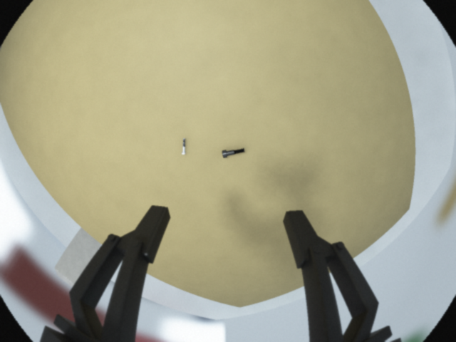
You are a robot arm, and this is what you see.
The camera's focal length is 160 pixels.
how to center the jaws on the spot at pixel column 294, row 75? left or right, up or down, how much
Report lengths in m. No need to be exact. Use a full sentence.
To aim the arm at the spot at pixel column 294, row 75, jog it 0.10 m to the right and 0.10 m up.
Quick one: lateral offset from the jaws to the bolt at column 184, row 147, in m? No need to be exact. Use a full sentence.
Laterally, the bolt at column 184, row 147 lies away from the gripper tips by 0.07 m to the left.
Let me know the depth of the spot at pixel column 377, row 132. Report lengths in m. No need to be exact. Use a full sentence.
As far as I can tell, the spot at pixel column 377, row 132 is 0.23 m from the camera.
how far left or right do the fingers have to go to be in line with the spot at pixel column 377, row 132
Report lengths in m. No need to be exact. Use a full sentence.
The left/right gap between the gripper fingers and the spot at pixel column 377, row 132 measures 0.32 m to the right.
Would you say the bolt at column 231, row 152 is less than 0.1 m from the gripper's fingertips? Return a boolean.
false
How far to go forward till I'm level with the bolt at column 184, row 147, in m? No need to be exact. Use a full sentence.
The fingertips would draw even with the bolt at column 184, row 147 after a forward move of 0.16 m.
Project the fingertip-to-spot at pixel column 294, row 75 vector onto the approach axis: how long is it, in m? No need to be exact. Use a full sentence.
Depth-wise, along the approach, the spot at pixel column 294, row 75 lies in front of the fingers by 0.17 m.
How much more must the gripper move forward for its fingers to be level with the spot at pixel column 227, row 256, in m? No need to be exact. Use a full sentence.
Looking down the gripper's axis, the fingertips are behind the spot at pixel column 227, row 256 by 0.17 m.
